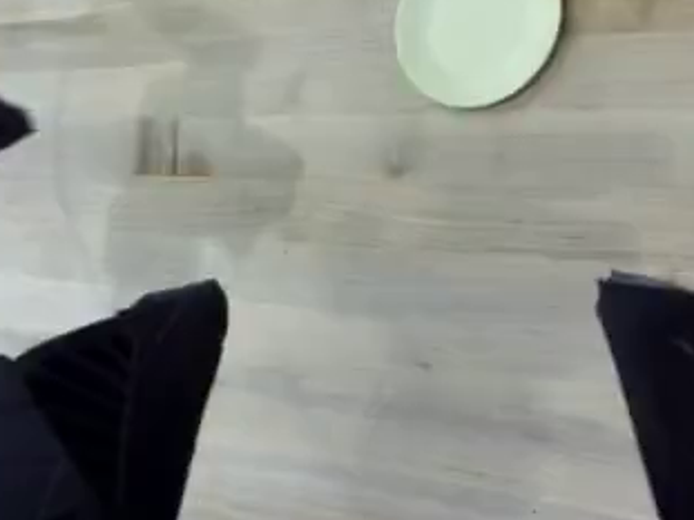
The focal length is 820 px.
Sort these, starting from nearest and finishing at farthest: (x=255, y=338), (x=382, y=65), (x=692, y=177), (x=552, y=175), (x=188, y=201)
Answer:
(x=692, y=177), (x=552, y=175), (x=382, y=65), (x=255, y=338), (x=188, y=201)

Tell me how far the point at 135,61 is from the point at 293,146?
18.2 cm

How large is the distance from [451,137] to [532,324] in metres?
0.132

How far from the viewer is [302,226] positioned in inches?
23.10

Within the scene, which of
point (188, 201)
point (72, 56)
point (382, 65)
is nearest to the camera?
point (382, 65)

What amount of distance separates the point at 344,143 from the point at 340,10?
9.7cm

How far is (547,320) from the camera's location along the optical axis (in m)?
0.488

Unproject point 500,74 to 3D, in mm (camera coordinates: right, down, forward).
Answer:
(97, -116, 502)

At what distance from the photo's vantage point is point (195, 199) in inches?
25.25

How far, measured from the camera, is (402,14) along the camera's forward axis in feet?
1.777

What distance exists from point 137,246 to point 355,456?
0.836 ft

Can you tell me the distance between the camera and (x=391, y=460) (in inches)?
21.28

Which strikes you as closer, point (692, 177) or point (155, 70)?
point (692, 177)

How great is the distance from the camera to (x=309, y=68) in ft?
1.933

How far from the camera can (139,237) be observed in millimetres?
672

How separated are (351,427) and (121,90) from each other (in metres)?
0.344

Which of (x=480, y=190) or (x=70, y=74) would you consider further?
(x=70, y=74)

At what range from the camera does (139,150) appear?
676 millimetres

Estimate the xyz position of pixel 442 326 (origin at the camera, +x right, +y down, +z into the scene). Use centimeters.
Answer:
(6.2, 4.3, 52.5)

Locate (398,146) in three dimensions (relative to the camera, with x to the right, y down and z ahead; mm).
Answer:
(35, -77, 548)

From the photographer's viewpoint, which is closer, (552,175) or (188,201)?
(552,175)

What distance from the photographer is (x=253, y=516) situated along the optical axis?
59.9 centimetres

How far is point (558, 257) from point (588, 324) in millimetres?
44
